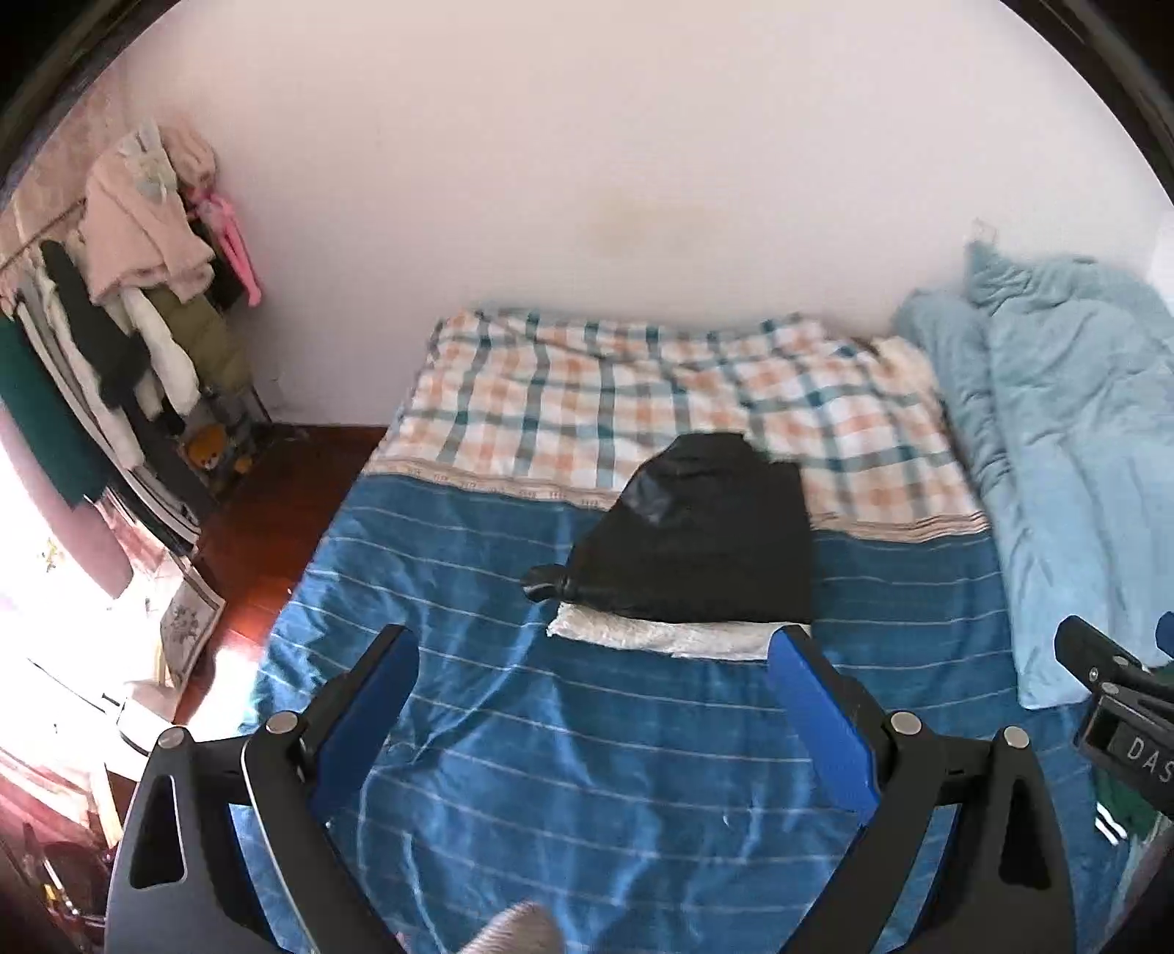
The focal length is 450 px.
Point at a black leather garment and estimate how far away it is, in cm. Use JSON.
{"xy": [706, 534], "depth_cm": 53.6}
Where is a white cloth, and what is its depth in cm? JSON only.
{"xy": [690, 641], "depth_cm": 50.5}
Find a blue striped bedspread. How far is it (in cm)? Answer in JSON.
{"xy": [646, 796], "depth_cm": 42.9}
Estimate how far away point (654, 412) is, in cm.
81.4
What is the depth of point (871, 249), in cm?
84.3
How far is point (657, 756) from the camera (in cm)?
46.2
